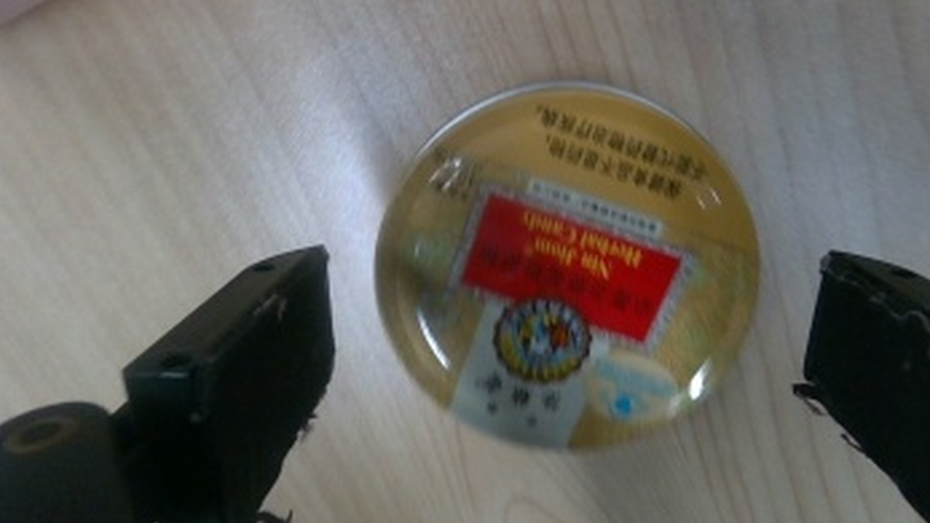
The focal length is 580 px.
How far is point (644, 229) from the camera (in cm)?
11.9
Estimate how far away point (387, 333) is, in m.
0.132
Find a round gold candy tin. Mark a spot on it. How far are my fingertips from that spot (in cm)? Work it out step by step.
Where the fingertips would meet: pixel (556, 296), depth: about 11.2 cm
Round gold candy tin: pixel (564, 264), depth: about 12.1 cm
Ahead = object depth - fingertip depth = 12.1 - 11.2 = 0.9 cm
Right of the fingertips: about 0.2 cm
Down from the fingertips: about -0.6 cm
Total distance = sqrt(ahead^2 + right^2 + down^2) = sqrt(0.9^2 + 0.2^2 + (-0.6)^2) = 1.1 cm
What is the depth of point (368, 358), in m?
0.143
